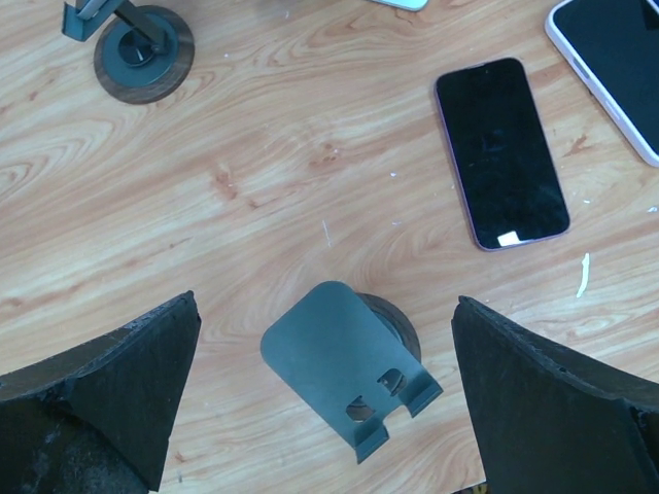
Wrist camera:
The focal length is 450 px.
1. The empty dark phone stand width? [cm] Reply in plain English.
The span of the empty dark phone stand from edge to edge is 9.2 cm.
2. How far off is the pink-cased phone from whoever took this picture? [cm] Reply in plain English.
Measured from the camera, the pink-cased phone is 33.2 cm away.
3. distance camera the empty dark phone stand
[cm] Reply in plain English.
The distance from the camera to the empty dark phone stand is 27.0 cm.
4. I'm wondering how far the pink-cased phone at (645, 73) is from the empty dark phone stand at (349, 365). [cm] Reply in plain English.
Taking depth into account, the empty dark phone stand and the pink-cased phone are 31.0 cm apart.
